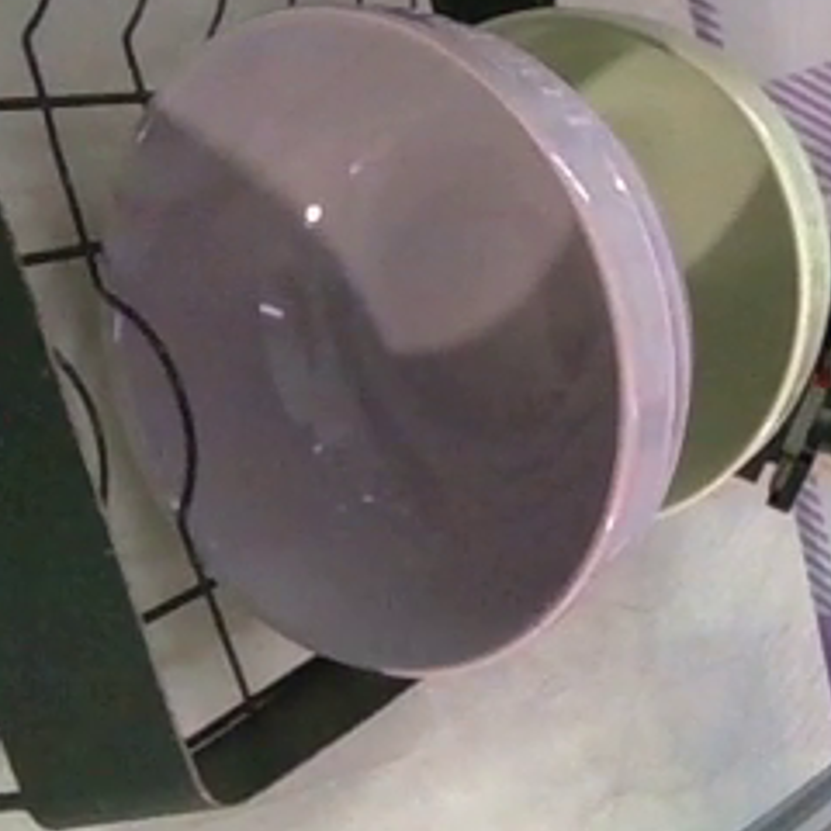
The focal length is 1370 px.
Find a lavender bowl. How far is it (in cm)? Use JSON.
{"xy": [399, 316], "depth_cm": 35.5}
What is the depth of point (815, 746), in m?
0.752
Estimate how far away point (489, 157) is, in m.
0.331
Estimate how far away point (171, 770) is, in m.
0.261
